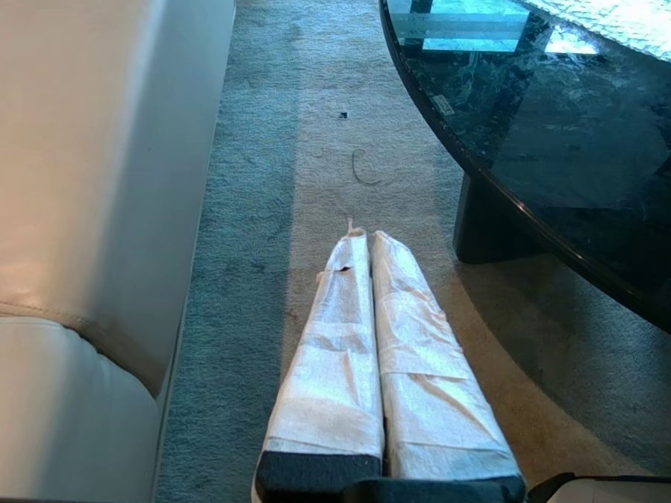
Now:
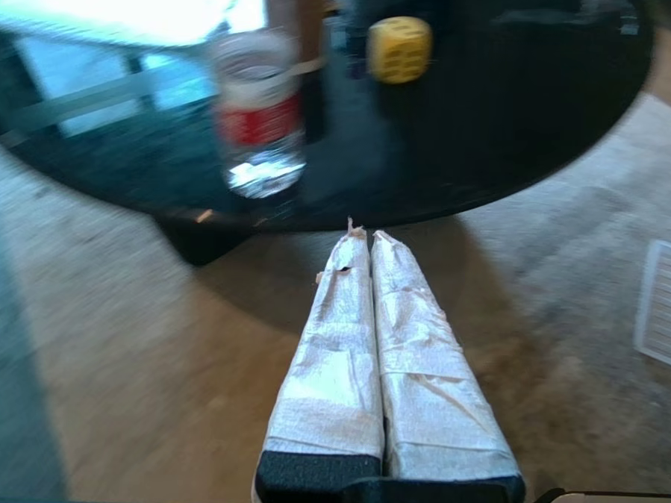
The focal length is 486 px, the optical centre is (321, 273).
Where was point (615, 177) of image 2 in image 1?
out of view
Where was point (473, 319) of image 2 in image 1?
[634, 436]
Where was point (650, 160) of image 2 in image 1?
out of view
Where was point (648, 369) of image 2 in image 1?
out of view
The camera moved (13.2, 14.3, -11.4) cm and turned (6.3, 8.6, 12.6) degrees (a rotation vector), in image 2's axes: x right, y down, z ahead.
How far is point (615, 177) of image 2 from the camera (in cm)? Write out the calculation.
In image 1: out of view, so can't triangulate
Depth ≈ 104.9 cm
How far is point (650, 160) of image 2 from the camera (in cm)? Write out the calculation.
In image 1: out of view, so can't triangulate
Depth ≈ 107.8 cm
